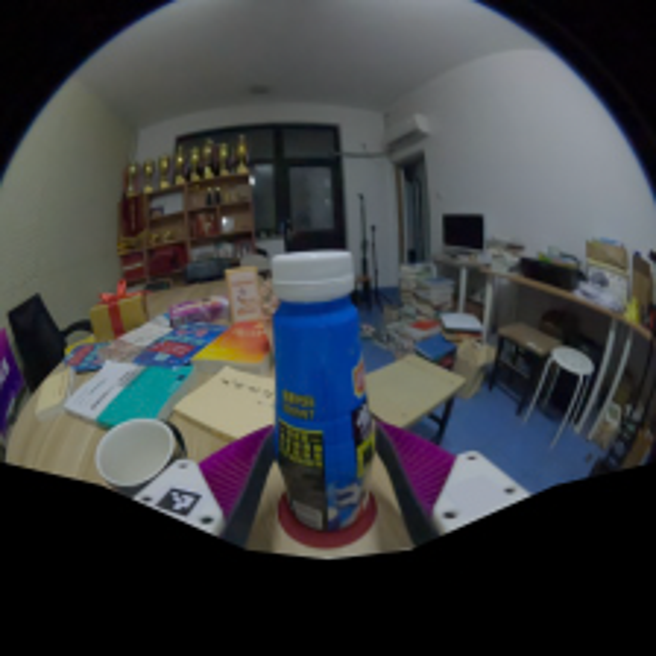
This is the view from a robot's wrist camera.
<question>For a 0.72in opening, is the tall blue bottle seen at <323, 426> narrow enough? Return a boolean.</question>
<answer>False</answer>
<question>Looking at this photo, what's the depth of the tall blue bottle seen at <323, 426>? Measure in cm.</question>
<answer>11.0cm.</answer>
